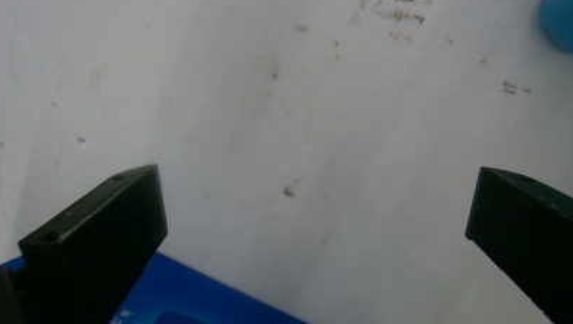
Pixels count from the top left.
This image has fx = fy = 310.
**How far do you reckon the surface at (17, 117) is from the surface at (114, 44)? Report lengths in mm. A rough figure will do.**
97 millimeters

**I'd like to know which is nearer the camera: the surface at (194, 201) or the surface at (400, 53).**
the surface at (400, 53)

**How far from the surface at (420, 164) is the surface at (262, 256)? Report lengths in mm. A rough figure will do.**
121 millimeters

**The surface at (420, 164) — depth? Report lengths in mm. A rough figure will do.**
190 millimeters

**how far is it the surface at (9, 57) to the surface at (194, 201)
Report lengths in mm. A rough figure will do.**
167 millimeters

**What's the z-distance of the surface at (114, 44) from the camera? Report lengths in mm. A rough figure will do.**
205 millimeters

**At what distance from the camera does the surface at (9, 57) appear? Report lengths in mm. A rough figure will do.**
218 millimeters

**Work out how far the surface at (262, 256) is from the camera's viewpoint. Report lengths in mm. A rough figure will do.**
216 millimeters

